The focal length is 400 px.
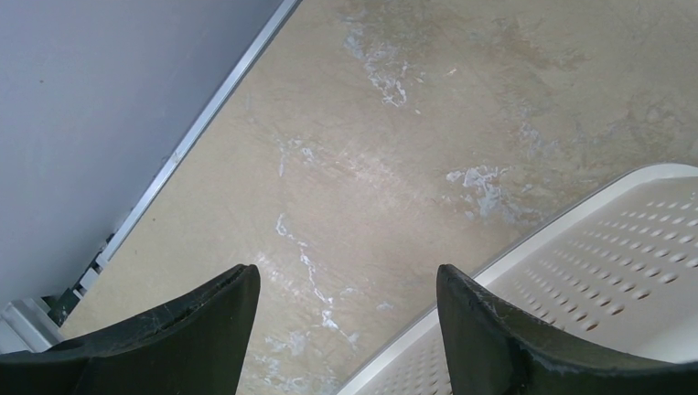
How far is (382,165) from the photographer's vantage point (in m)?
0.315

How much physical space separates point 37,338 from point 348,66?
39.3 cm

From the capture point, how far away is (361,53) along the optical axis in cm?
32.1

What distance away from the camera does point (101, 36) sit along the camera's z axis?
0.276m

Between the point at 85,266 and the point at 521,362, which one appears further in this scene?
the point at 85,266

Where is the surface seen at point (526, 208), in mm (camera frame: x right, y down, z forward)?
(133, 8, 289)

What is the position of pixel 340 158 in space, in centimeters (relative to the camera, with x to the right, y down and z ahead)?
(-0.6, -3.1, 32.4)

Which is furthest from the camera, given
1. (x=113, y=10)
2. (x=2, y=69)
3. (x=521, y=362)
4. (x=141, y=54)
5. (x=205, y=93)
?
(x=205, y=93)

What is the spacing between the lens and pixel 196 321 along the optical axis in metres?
0.093

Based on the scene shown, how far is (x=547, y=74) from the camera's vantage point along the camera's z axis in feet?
0.944

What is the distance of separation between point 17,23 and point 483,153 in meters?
0.306

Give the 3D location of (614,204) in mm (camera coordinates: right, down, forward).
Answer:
(177, 4, 253)

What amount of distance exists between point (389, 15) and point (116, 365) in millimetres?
314

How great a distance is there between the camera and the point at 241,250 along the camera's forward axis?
343 millimetres

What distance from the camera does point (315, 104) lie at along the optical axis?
0.330 metres

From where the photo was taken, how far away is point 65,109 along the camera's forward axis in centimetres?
29.3

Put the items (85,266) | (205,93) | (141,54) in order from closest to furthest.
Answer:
(141,54) < (205,93) < (85,266)

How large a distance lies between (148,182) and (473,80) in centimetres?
32.4

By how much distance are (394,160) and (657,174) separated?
184mm

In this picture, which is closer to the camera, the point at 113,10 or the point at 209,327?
the point at 209,327

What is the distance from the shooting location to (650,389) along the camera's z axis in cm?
4.1

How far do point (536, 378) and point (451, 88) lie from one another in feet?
0.891
